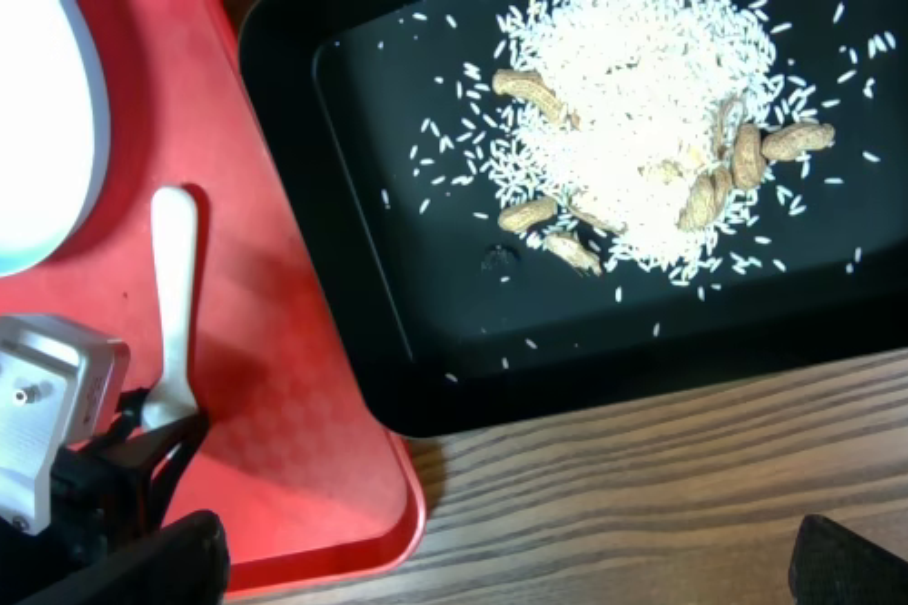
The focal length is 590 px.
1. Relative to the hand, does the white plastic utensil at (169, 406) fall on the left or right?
For the white plastic utensil at (169, 406), it's left.
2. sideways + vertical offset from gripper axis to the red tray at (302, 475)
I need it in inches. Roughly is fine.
The alignment correction needed for the red tray at (302, 475) in the gripper's own frame is 5 in to the left and 5 in down.
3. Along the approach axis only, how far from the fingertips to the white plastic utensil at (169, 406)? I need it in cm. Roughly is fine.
Something like 20 cm.
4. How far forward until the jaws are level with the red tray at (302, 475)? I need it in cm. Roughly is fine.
19 cm in the pointing direction.
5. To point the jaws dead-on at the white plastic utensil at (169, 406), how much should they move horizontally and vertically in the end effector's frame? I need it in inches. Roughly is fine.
In the tool frame, pointing the fingers straight at the white plastic utensil at (169, 406) calls for a shift of 7 in to the left and 4 in down.
